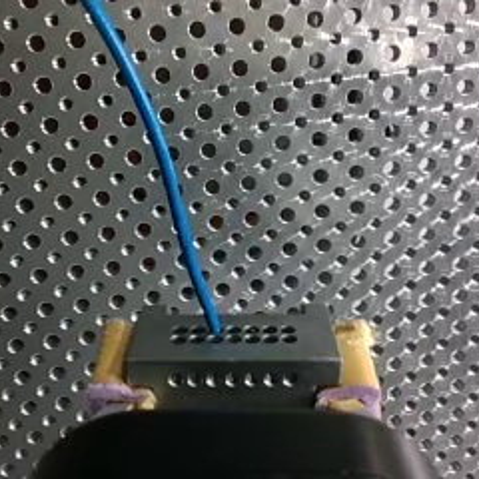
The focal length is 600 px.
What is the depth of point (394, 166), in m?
0.324
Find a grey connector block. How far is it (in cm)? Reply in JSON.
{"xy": [258, 366], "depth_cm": 10.1}
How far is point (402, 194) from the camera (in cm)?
32.5
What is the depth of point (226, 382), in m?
0.103
